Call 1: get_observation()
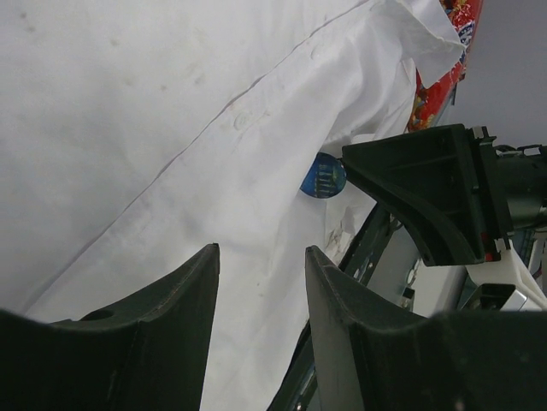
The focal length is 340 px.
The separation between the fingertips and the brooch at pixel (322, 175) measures 14 cm.
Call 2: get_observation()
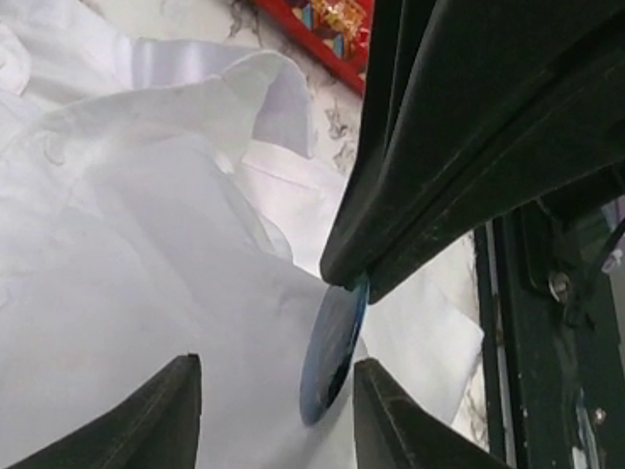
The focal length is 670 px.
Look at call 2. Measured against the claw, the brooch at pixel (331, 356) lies right.
